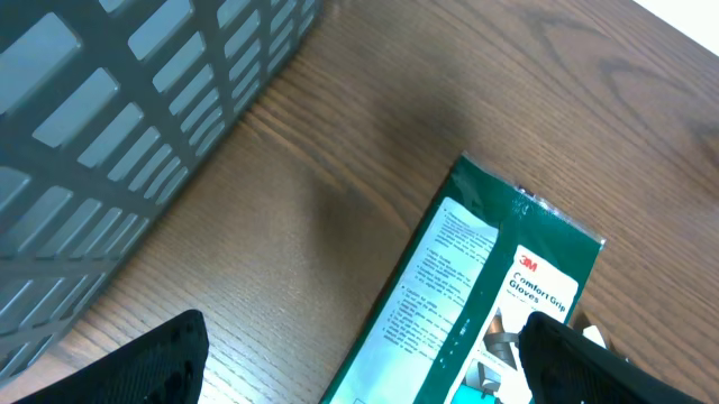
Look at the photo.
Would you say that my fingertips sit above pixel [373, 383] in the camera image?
Yes
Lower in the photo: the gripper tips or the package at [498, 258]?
The gripper tips
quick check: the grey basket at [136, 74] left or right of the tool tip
Left
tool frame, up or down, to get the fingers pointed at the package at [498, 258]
Down
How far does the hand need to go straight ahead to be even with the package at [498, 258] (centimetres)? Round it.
About 16 centimetres
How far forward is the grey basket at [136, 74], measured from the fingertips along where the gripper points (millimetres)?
About 54 millimetres
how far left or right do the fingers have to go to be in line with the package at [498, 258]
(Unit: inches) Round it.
4 inches right
